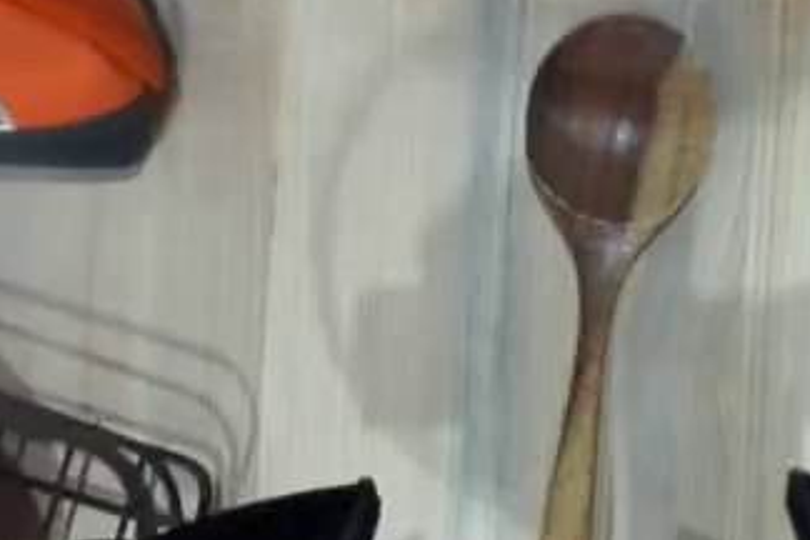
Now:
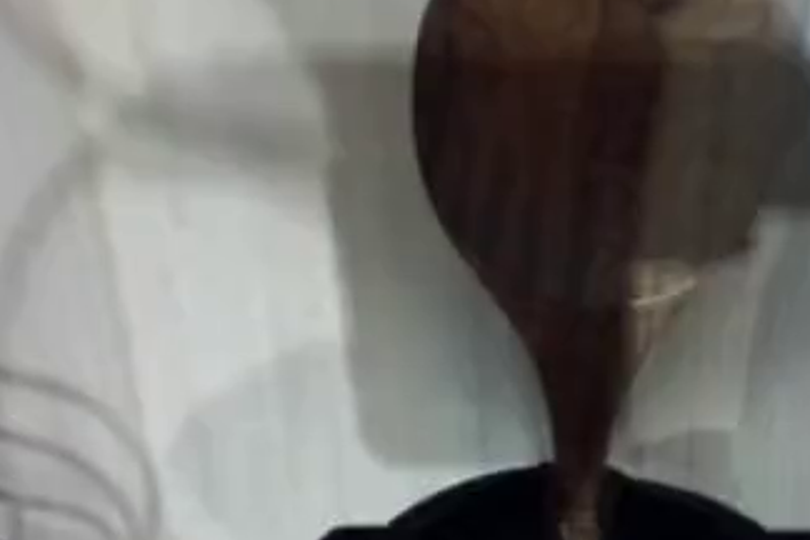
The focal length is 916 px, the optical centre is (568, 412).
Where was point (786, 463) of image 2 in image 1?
[656, 417]
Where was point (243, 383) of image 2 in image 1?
[326, 355]
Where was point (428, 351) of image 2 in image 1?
[439, 335]
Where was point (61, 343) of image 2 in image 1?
[224, 326]
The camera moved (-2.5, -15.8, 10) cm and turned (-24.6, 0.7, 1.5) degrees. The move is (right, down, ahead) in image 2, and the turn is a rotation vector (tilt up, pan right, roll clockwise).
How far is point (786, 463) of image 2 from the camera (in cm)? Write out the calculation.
Same point in image 1: (656, 417)
Lens distortion: small
With the camera's turn undone = (656, 417) rotated by (24.6, -0.7, -1.5) degrees = (647, -4)
Disparity in y = -4 - 463 = -467 px
Pixels from centre = -4 - 412 = -416 px
Depth = (focal length · move down - pixels from centre · move ahead) / disparity = (916 · (-15.8) - (-416) · 10) / (-467) = (-14472.8 - (-4160)) / (-467) = -10312.8 / (-467) = 22.1 cm
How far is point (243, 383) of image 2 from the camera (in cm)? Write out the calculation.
Same point in image 1: (326, 355)
Lens distortion: small
With the camera's turn undone = (326, 355) rotated by (24.6, -0.7, -1.5) degrees = (274, -71)
Disparity in y = -71 - 383 = -454 px
Pixels from centre = -71 - 412 = -483 px
Depth = (focal length · move down - pixels from centre · move ahead) / disparity = (916 · (-15.8) - (-483) · 10) / (-454) = (-14472.8 - (-4830)) / (-454) = -9642.8 / (-454) = 21.2 cm
